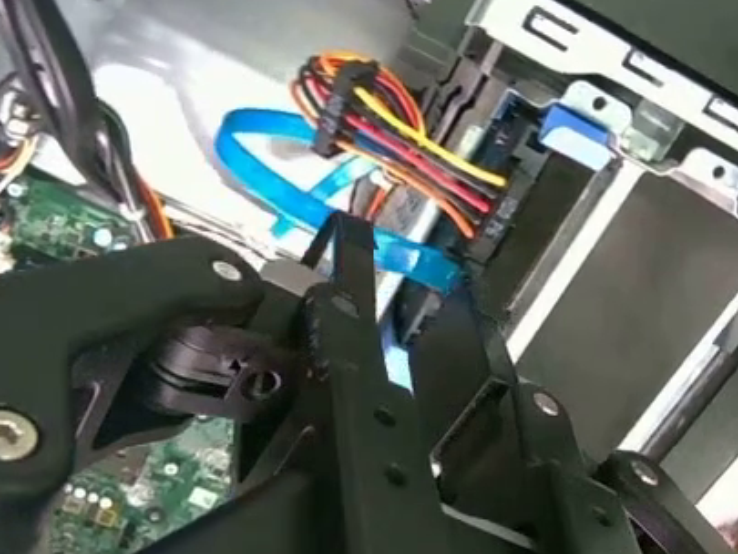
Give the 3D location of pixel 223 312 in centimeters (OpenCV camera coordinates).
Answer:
(-2.1, 0.5, 10.4)

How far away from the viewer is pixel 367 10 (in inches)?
12.46

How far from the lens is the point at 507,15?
158 millimetres

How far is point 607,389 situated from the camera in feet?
0.835

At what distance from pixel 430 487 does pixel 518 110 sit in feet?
0.427

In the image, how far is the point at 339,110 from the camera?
184 mm

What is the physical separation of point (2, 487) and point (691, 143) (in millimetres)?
172

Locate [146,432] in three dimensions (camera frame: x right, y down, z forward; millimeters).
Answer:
(-31, 22, 100)

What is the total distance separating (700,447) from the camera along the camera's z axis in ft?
0.631

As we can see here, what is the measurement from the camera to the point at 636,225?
0.292 meters

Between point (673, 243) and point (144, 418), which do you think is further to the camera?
point (673, 243)

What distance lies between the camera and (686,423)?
0.192 metres

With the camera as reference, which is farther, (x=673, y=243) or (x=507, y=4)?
(x=673, y=243)

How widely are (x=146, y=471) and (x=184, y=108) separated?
7.53 inches

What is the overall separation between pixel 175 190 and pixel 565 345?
0.191 meters

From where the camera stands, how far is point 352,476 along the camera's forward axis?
0.250 ft

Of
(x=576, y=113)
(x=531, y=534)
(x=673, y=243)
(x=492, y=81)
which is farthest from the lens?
(x=673, y=243)

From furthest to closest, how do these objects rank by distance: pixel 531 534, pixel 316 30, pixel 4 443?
1. pixel 316 30
2. pixel 531 534
3. pixel 4 443

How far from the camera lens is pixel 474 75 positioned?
0.229 meters

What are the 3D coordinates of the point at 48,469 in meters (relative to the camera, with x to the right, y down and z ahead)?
(-0.029, 0.017, 0.063)

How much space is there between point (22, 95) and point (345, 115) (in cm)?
16.2

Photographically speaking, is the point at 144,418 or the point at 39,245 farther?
the point at 39,245

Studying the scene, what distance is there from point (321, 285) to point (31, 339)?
52mm
